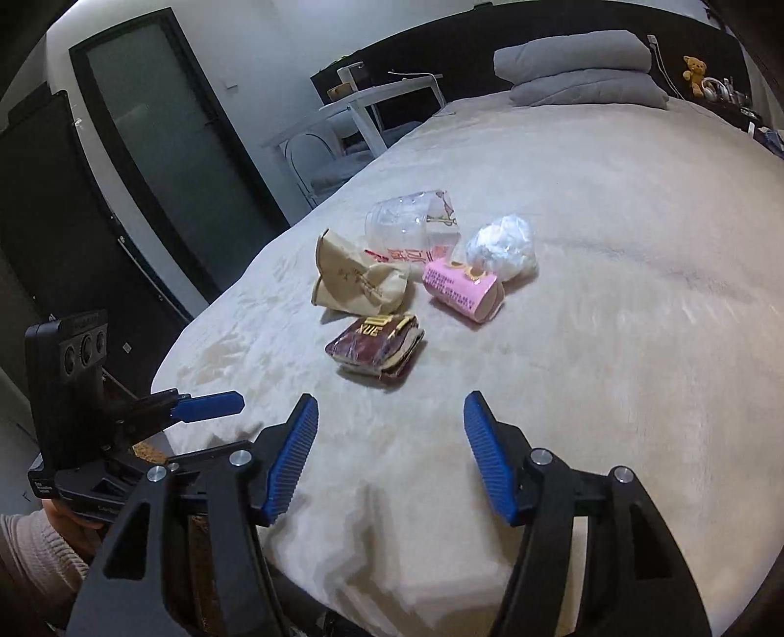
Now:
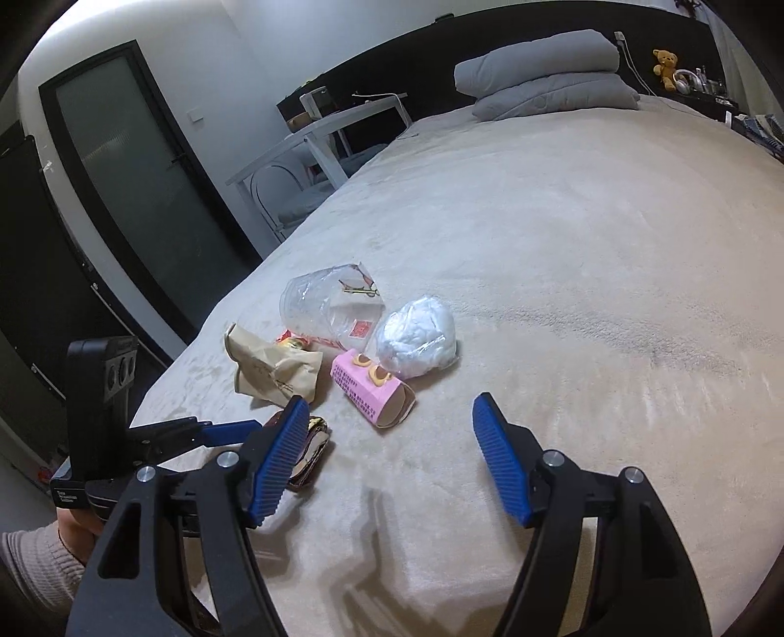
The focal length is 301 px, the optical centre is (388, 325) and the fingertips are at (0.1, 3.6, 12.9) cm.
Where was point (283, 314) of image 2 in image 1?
[370, 229]
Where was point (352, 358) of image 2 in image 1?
[444, 263]
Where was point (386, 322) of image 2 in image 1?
[478, 233]
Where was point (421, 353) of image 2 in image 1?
[512, 257]
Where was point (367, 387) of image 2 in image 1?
[464, 282]
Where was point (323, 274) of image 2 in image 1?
[412, 197]
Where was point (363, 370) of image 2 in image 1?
[458, 270]
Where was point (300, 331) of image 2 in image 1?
[387, 245]
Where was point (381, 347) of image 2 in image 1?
[474, 253]
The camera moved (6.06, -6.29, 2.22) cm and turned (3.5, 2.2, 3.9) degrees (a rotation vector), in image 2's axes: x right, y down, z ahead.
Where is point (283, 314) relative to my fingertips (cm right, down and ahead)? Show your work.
In image 1: (370, 229)
Lens distortion: small
Corrected for the turn = (370, 229) rotated by (-3.5, -2.2, -3.9) degrees = (353, 250)
Shift in x = 353 - 283 = 70 px
Pixels from centre = 353 - 388 = -35 px
Depth = (focal length * move right - pixels from centre * move ahead) / shift = (301 * 6.06 - (-35) * 2.22) / 70 = (1824.06 - (-77.7)) / 70 = 1901.76 / 70 = 27.2 cm
Right of the camera: about -9.9 cm
Down from the camera: about -1.1 cm
From the fingertips = (right, down, depth) - fingertips = (-9.9, -1.1, 27.2) - (0.1, 3.6, 12.9) = (-10.0, -4.7, 14.3) cm
If I closed now, would that point be between the fingertips? no
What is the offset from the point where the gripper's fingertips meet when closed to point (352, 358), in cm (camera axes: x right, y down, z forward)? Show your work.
In image 1: (444, 263)
Lens distortion: small
Corrected for the turn = (444, 263) rotated by (-3.5, -2.2, -3.9) degrees = (428, 279)
Shift in y = 279 - 358 = -79 px
Pixels from centre = 279 - 325 = -46 px
Depth = (focal length * move down - pixels from centre * move ahead) / shift = (301 * (-6.29) - (-46) * 2.22) / (-79) = (-1893.29 - (-102.12)) / (-79) = -1791.17 / (-79) = 22.7 cm
Right of the camera = (x - centre x) * depth / focal length = (352 - 388) * 22.7 / 301 = -2.7 cm
Down from the camera = (y - centre y) * depth / focal length = (358 - 325) * 22.7 / 301 = 2.5 cm
From the fingertips = (right, down, depth) - fingertips = (-2.7, 2.5, 22.7) - (0.1, 3.6, 12.9) = (-2.8, -1.1, 9.8) cm
If I closed now, would that point be between the fingertips? no
